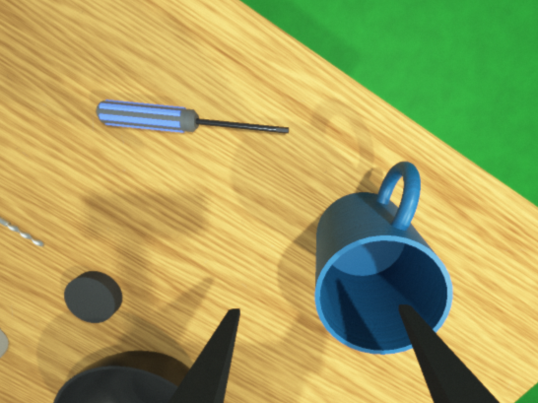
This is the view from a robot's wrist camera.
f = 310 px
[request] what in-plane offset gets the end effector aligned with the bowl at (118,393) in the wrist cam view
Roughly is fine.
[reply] 20 cm to the left and 20 cm down in the gripper frame.
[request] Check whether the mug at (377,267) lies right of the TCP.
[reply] yep
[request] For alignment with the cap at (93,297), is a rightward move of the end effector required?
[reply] nope
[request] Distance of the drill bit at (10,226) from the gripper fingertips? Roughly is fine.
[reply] My estimate: 31 cm.
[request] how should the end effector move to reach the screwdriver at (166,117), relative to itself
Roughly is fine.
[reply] 11 cm to the left, 8 cm up and 12 cm forward in the gripper frame.
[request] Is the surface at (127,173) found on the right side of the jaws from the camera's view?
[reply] nope
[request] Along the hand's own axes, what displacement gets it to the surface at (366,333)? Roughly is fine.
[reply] 3 cm to the right, 5 cm down and 3 cm forward in the hand's frame.
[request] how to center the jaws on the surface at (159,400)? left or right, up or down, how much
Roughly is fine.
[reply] Approximately 16 cm to the left and 21 cm down.
